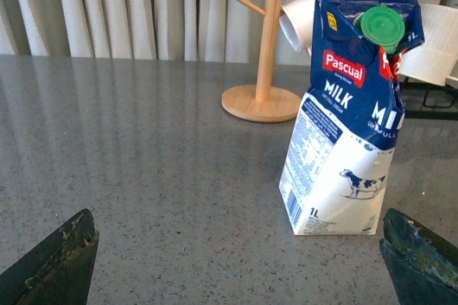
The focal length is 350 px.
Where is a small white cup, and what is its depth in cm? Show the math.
Location: (429, 63)
Edge pixels: (430, 83), (445, 7)
Size in pixels = √((445 - 430)² + (83 - 7)²) = 77 px
Physical size ≈ 9.8 cm
Distance = focal length × physical size / size in pixels = 350 × 9.8 / 77 = 44.5 cm
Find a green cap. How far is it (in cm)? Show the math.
Location: (381, 24)
Edge pixels: (365, 12), (400, 38)
Size in pixels = √((400 - 365)² + (38 - 12)²) = 44 px
Physical size ≈ 2.8 cm
Distance = focal length × physical size / size in pixels = 350 × 2.8 / 44 = 22.3 cm
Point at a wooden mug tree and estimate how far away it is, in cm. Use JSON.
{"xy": [260, 102], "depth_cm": 53.3}
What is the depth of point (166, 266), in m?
0.267
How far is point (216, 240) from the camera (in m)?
0.292
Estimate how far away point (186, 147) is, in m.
0.432
